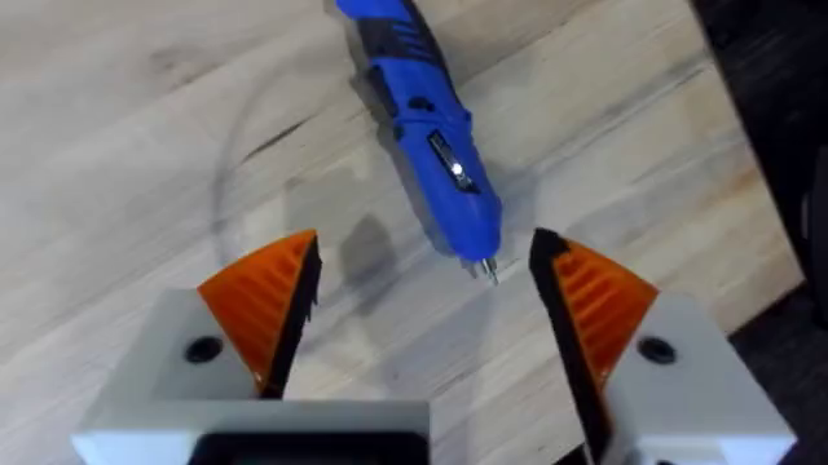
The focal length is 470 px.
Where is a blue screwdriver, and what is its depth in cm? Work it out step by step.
Location: (406, 75)
Endpoints: (402, 148), (470, 116)
Apparent size = √((470 - 402)² + (148 - 116)²) = 75 px
Physical size ≈ 5.0 cm
Depth = focal length · physical size / apparent size = 470 · 5.0 / 75 = 31.3 cm
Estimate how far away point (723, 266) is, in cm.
41.9
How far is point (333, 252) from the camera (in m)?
0.340
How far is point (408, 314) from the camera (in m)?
0.358
